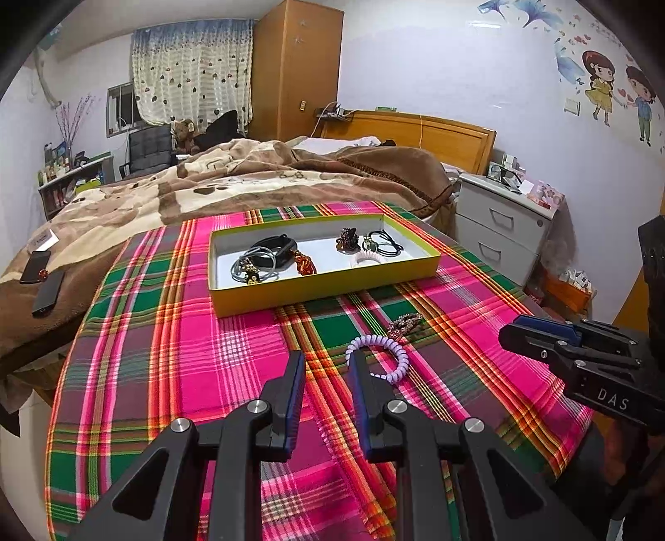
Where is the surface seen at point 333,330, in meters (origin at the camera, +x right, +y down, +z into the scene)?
(0.003, 0.037, 0.239)

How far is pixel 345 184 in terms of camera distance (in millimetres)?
923

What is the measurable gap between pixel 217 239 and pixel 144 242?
0.173 m

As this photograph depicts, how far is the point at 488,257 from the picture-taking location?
0.857m

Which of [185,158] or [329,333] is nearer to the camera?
[329,333]

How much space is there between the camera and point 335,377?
19.6 centimetres

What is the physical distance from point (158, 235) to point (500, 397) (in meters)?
0.548

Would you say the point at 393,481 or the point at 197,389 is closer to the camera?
the point at 393,481

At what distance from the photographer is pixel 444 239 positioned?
443 mm

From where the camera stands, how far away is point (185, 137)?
1.808 meters

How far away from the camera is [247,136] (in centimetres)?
225.0

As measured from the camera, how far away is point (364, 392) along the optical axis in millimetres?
87

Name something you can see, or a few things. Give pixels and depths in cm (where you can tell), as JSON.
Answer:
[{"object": "brown blanket", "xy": [249, 183], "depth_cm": 85.3}, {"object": "brown beaded bracelet", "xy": [405, 323]}, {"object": "lilac spiral hair tie", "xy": [380, 358]}, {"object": "yellow-green tray", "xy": [328, 287], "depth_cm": 26.8}]

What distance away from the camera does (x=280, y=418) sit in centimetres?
7.3

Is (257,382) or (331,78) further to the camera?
(331,78)

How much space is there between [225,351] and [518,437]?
265mm

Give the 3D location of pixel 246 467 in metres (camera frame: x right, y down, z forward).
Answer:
(-0.021, 0.045, 0.051)

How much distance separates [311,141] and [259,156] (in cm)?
68.1
